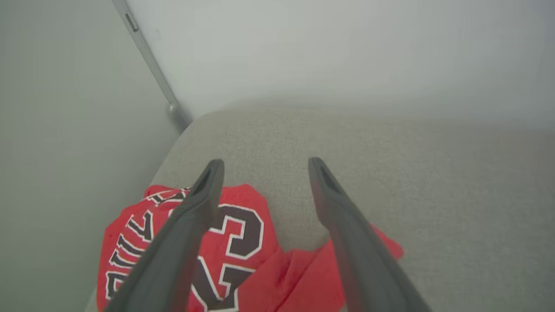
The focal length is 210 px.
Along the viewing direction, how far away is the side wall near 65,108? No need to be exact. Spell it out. thirty-three centimetres
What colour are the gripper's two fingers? dark grey
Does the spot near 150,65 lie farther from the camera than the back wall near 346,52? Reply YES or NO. YES
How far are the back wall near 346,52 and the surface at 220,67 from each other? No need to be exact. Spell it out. twenty-nine centimetres
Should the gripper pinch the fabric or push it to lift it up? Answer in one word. pinch
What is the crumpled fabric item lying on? a flat grey surface
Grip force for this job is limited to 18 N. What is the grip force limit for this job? 18 N
